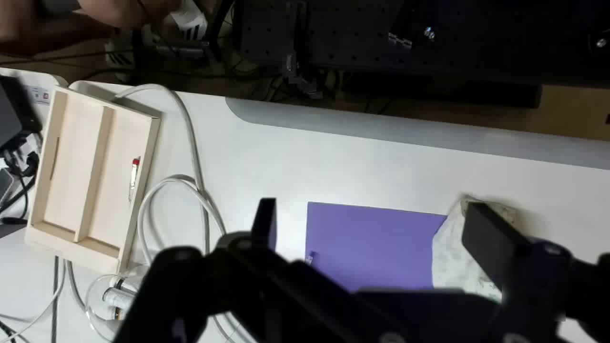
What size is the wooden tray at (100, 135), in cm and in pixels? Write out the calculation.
Actual size ≈ 28.9 cm
Edges: (72, 260), (107, 101)
Size in pixels = sqrt((107 - 72)^2 + (260 - 101)^2) = 163 px
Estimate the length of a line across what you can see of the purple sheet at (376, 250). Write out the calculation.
Actual size ≈ 18.2 cm
Edges: (306, 244), (431, 256)
Size in pixels = sqrt((431 - 306)^2 + (256 - 244)^2) = 126 px
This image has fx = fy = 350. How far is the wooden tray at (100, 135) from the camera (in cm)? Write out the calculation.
Depth = focal length * actual size / size in pixels = 350 * 28.9 / 163 = 62.1 cm
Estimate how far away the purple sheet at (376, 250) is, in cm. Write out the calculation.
Depth = focal length * actual size / size in pixels = 350 * 18.2 / 126 = 50.6 cm
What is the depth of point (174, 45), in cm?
130.3
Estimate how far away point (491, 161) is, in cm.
46.2
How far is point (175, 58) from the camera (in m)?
1.35
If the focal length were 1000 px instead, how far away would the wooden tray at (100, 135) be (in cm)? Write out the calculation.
Depth = focal length * actual size / size in pixels = 1000 * 28.9 / 163 = 177.3 cm
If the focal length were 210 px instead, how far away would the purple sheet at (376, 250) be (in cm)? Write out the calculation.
Depth = focal length * actual size / size in pixels = 210 * 18.2 / 126 = 30.3 cm
